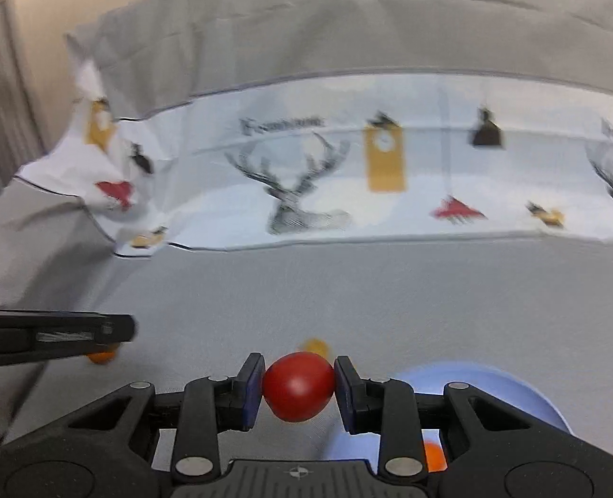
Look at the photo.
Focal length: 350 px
Input: Could you tell me how far apart the spot at <175, 37> and the spot at <360, 125> really are? Tell me briefly.
Output: They're about 0.353 m apart.
Input: For this image, determine the depth of the spot at <263, 171>. Tell me briefly.
Output: Around 0.590 m.
Input: Which of the spot at <230, 359> or the spot at <360, 125> is the shorter distance from the camera? Tell me briefly.
Output: Looks like the spot at <230, 359>.
Input: What distance separates the spot at <513, 84> from the camera? Tell me briefly.
Output: It's 0.455 m away.
Input: Measure how far the spot at <518, 211> and the spot at <513, 84> are from each other. Tell me briefly.
Output: Looks like 0.207 m.
